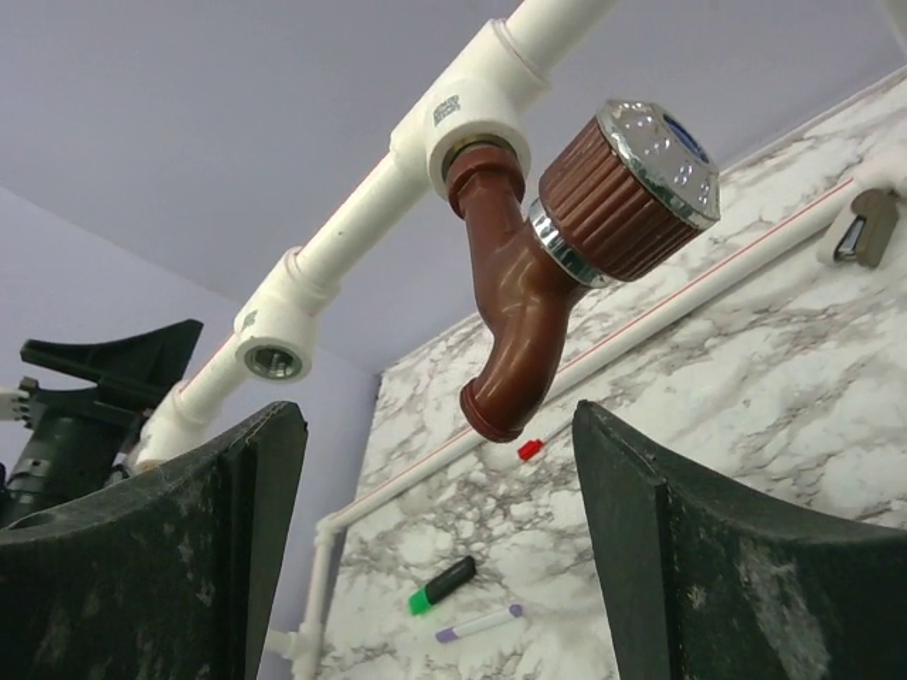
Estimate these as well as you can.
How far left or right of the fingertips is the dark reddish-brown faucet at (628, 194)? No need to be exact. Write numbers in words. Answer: right by four centimetres
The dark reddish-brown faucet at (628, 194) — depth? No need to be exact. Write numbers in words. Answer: twelve centimetres
